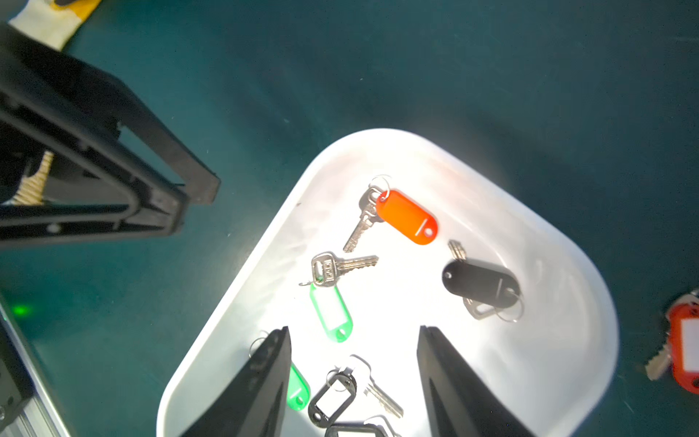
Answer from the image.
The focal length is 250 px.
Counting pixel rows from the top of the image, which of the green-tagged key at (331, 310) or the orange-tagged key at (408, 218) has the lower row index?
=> the orange-tagged key
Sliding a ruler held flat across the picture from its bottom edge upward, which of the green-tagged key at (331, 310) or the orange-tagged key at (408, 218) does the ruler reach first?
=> the green-tagged key
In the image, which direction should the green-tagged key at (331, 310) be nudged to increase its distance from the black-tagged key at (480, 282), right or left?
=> left
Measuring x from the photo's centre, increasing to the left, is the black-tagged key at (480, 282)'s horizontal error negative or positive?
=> negative
